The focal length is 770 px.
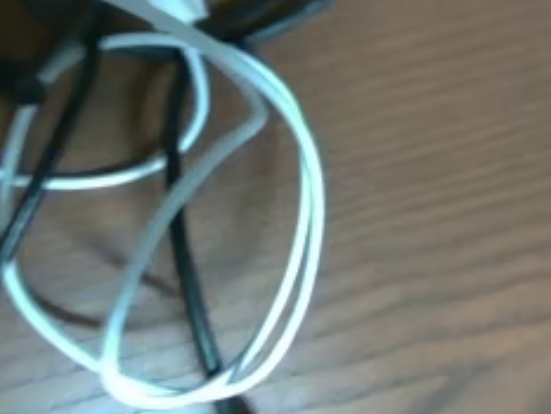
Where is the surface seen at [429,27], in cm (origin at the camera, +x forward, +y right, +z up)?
(22.8, 4.5, 5.3)

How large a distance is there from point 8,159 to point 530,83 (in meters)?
0.155

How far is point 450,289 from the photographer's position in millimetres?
232

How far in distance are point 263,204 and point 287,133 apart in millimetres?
21

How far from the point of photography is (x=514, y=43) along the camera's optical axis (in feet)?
0.774

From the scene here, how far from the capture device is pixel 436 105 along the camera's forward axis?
229 mm

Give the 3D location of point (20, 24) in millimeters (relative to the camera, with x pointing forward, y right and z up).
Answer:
(196, -67, 48)

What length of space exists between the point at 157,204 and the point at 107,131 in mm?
24

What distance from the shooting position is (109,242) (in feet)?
0.667

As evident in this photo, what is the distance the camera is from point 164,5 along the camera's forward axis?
0.651ft

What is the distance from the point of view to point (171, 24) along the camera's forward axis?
0.198 m

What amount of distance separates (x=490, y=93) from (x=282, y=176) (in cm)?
7.0

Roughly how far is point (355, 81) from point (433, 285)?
64 mm

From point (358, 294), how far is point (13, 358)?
0.097 meters

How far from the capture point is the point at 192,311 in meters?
0.207

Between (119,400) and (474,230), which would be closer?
(119,400)

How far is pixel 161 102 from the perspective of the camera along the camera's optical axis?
206mm

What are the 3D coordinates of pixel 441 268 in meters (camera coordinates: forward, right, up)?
(0.231, 0.048, -0.018)

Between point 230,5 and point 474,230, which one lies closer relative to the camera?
point 230,5

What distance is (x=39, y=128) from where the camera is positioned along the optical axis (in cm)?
19.7

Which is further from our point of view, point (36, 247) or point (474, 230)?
point (474, 230)
